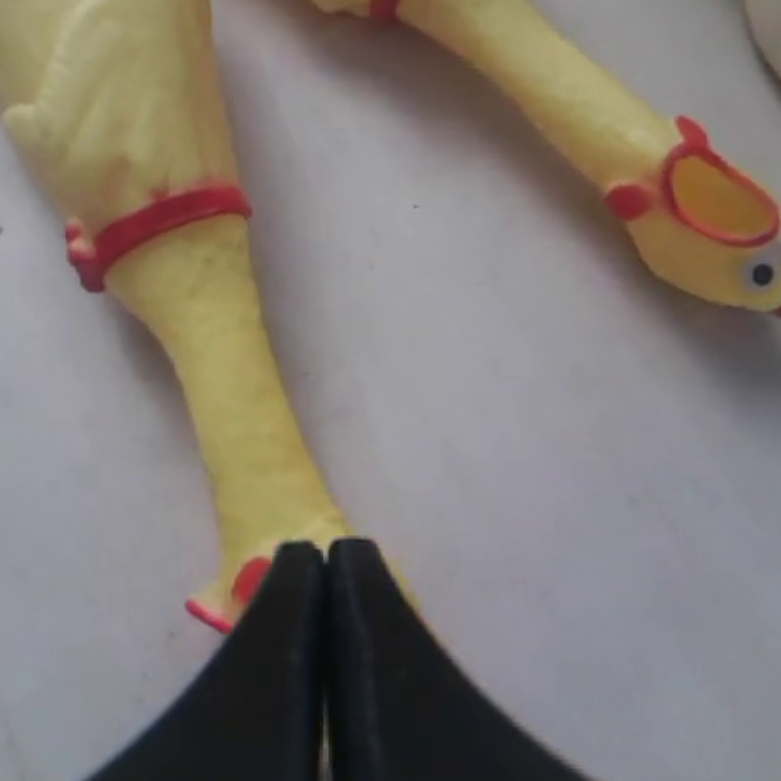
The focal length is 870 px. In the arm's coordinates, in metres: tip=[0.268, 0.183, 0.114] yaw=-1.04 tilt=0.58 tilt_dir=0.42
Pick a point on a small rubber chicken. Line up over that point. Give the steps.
Small rubber chicken: pixel (711, 232)
Going straight down, the gripper lands at: (278, 581)
Gap right in the picture: about 0.116 m
Gap up in the picture: about 0.099 m
Picture right, in the arm's axes = (cos(yaw), sin(yaw)) = (cos(-1.04), sin(-1.04)) = (0.506, -0.862)
Picture up, in the arm's axes = (-sin(yaw), cos(yaw)) = (0.862, 0.506)
Move = gap right * picture right + gap up * picture up = 0.116 * (0.506, -0.862) + 0.099 * (0.862, 0.506) = (0.144, -0.050) m
Goal = tip + move = (0.268, 0.183) + (0.144, -0.050) = (0.412, 0.133) m
Distance to move = sqrt(0.144^2 + (-0.050)^2) = 0.152 m
Already lined up (within 0.02 m)? 0.152 >= 0.02, so no
